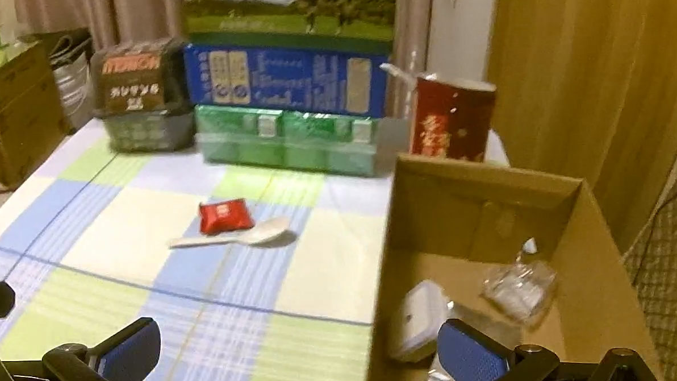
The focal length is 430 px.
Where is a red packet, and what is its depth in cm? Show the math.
Pixel: (226, 215)
Edge pixels: (201, 220), (249, 213)
Span in the image = √((249 − 201)² + (220 − 213)²) = 49 px
Physical span ≈ 6.2 cm
Distance = focal length × physical span / span in the image = 430 × 6.2 / 49 = 54.4 cm
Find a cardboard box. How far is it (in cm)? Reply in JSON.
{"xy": [226, 77], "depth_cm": 56.4}
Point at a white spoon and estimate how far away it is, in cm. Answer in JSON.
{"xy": [267, 230], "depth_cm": 51.5}
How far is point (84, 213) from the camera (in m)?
0.57
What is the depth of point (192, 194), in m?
0.60
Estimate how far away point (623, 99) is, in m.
0.62
